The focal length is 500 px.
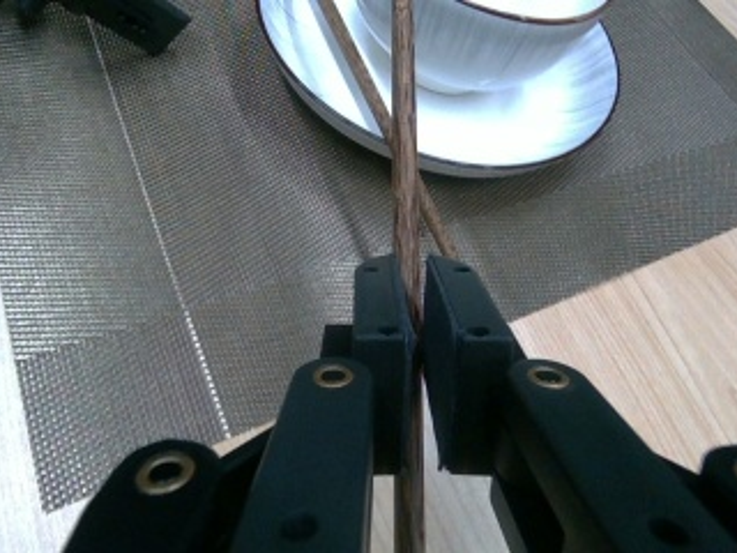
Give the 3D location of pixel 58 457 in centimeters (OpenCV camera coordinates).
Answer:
(-9.7, 5.7, 15.3)

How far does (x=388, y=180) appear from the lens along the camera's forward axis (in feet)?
0.752

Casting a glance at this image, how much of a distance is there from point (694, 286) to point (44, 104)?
30.5 cm

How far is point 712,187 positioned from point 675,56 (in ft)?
0.350

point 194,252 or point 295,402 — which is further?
point 194,252

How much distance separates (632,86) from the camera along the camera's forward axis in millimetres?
300

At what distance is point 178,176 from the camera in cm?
20.7

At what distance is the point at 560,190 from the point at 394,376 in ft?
0.659

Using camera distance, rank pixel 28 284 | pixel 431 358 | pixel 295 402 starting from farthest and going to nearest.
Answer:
1. pixel 28 284
2. pixel 431 358
3. pixel 295 402

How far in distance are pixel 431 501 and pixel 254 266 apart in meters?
0.108

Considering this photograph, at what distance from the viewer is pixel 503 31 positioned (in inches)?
7.22

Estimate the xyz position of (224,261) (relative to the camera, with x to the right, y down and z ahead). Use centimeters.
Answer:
(-5.6, -0.6, 19.5)

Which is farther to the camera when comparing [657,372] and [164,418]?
[657,372]

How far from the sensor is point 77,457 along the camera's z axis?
15.5 centimetres

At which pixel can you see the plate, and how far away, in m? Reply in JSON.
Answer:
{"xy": [517, 127], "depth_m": 0.251}

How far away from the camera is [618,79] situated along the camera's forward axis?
0.245m

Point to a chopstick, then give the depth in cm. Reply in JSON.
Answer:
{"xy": [404, 148], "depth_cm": 12.7}

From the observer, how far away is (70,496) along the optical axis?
14.9cm

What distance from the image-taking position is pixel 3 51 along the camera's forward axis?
217 millimetres
